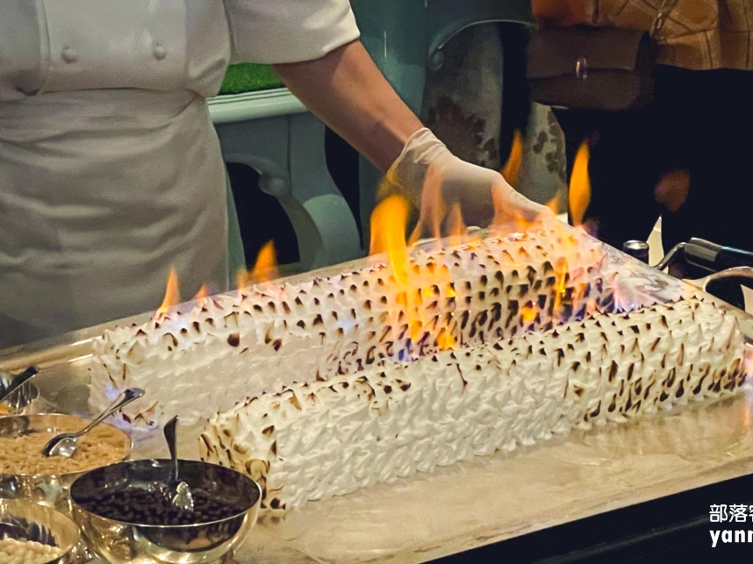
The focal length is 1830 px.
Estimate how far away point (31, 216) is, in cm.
198.0
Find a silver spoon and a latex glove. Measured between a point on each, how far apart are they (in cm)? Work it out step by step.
Silver spoon: at (71, 437), depth ≈ 155.6 cm
Latex glove: at (457, 186), depth ≈ 209.6 cm
Difference across the image ≈ 42.1 cm
Depth difference = 209.6 - 155.6 = 54.0 cm
Total distance = √(difference across the image² + depth difference²) = √(42.1² + 54.0²) = 68.5 cm
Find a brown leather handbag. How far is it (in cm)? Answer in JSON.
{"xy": [591, 67], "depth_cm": 251.6}
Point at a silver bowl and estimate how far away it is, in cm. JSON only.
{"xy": [167, 539], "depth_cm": 138.1}
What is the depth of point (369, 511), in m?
1.565
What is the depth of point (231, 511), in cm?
142.5
